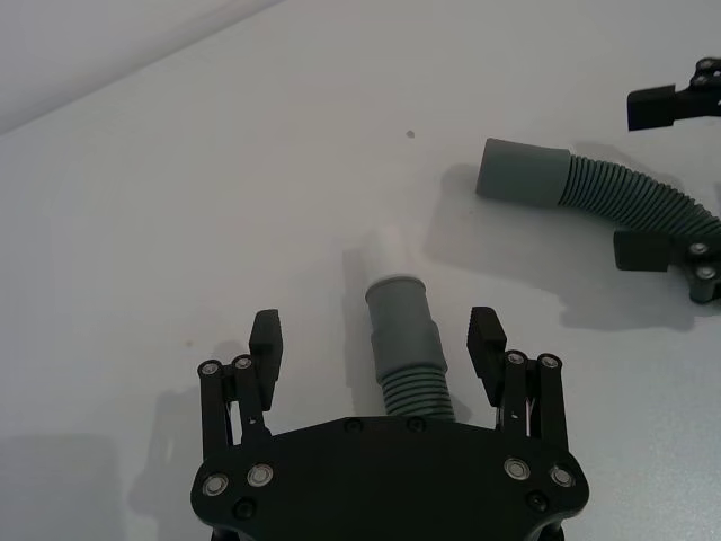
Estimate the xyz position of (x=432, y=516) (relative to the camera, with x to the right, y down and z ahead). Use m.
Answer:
(0.015, 0.054, 0.094)

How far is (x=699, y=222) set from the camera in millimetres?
206

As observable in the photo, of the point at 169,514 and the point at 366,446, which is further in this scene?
the point at 169,514

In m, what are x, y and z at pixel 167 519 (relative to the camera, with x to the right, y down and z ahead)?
(-0.082, 0.107, 0.184)

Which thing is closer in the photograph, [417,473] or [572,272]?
[417,473]

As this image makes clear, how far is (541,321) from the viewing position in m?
0.221

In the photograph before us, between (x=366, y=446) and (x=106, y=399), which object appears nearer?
(x=366, y=446)

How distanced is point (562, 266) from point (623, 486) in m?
0.107

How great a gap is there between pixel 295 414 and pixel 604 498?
5.22 inches

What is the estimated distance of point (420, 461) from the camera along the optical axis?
105 millimetres

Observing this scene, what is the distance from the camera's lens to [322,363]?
215mm

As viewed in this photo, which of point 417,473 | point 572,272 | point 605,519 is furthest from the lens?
point 572,272

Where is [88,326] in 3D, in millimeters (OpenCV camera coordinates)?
(-146, 33, 235)

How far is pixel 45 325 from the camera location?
0.773ft

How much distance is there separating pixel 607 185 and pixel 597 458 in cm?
12.8

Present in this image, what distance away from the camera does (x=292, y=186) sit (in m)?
0.272

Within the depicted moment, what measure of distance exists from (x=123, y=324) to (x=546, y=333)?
8.61 inches

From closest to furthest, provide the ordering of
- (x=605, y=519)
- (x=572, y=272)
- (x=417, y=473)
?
1. (x=417, y=473)
2. (x=605, y=519)
3. (x=572, y=272)

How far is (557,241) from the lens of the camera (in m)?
0.246

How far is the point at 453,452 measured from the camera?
0.354ft

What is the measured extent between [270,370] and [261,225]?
12.0cm

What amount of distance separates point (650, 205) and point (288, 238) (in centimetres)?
18.6

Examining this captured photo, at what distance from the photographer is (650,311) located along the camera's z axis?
222 millimetres
